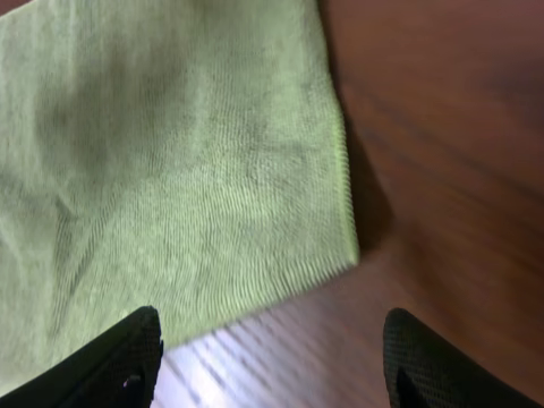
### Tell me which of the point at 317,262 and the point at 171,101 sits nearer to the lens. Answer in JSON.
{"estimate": "point at 317,262"}

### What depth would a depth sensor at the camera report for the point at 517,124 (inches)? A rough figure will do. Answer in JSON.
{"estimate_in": 6}

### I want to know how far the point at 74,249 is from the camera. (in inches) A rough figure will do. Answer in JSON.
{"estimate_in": 9}

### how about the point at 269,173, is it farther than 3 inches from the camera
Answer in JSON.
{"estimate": true}

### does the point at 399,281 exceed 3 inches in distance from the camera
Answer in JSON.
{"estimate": true}

